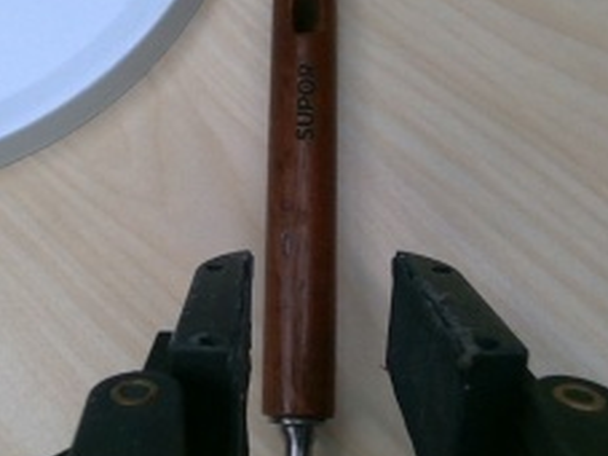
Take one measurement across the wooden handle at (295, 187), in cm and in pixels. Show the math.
Physical span ≈ 1.7 cm
Edges: (268, 187), (335, 188)
Apparent span = √((335 − 268)² + (188 − 187)²) = 67 px
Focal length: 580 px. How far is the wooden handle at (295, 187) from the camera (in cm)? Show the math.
Depth = focal length × physical span ÷ apparent span = 580 × 1.7 ÷ 67 = 14.7 cm
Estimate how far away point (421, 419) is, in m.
0.087
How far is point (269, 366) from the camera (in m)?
0.137
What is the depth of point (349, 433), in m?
0.147
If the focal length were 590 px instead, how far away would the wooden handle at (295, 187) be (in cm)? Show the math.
Depth = focal length × physical span ÷ apparent span = 590 × 1.7 ÷ 67 = 15.0 cm
